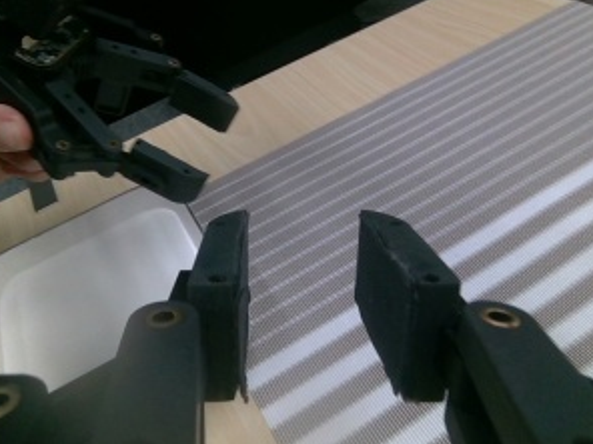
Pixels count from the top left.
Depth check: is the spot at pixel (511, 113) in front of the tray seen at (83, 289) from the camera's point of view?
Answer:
no
